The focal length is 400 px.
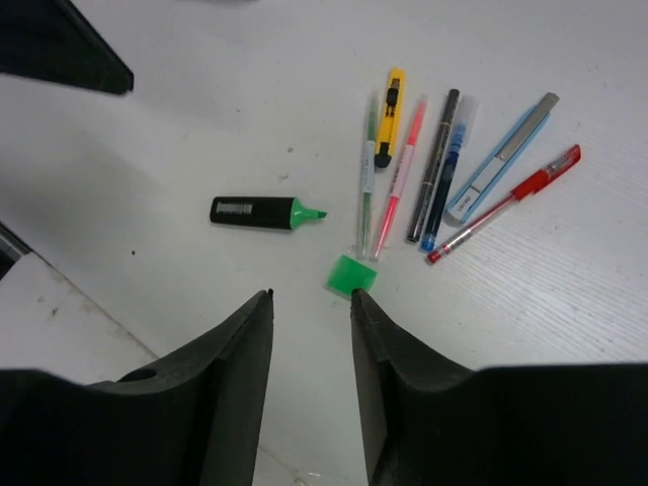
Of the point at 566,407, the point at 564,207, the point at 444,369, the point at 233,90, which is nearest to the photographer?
the point at 566,407

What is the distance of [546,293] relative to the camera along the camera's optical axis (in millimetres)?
290

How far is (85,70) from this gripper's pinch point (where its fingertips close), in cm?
17.7

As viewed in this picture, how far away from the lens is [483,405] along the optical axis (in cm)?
3.3

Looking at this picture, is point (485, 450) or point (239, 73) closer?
point (485, 450)

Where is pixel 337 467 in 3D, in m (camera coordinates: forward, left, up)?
(0.277, -0.008, -0.154)

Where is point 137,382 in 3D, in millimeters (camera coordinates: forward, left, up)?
(68, 32, -23)

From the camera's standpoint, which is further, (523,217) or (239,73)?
(239,73)

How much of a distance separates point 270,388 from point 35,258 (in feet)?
0.828

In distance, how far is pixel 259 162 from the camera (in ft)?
1.174

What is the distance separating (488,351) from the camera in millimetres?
284

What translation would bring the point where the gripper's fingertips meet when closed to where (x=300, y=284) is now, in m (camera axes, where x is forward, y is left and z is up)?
(0.170, 0.015, -0.011)

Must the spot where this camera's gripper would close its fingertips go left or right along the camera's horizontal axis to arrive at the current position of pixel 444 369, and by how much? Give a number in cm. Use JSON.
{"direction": "right", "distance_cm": 2.8}

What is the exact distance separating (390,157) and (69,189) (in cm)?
30.5

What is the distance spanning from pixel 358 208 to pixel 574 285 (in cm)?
17.0

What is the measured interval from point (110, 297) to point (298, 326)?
16.7cm

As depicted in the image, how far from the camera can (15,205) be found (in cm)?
38.6

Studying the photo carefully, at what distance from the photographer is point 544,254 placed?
0.298 meters

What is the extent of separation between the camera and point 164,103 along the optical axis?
0.394 meters

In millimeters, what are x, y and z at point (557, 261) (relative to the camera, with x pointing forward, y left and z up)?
(295, -172, -12)

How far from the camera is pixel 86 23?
21.2cm

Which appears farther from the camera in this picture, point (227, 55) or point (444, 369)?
point (227, 55)

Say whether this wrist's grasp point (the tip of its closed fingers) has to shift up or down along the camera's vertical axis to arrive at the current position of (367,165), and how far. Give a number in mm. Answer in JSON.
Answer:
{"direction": "up", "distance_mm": 86}

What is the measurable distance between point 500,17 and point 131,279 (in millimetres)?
408

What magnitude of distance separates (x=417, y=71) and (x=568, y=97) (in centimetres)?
12.8

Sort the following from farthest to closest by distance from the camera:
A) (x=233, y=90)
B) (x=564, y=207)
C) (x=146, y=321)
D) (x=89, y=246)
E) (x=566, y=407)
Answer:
1. (x=233, y=90)
2. (x=89, y=246)
3. (x=146, y=321)
4. (x=564, y=207)
5. (x=566, y=407)

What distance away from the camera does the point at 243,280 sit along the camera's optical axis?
327 millimetres
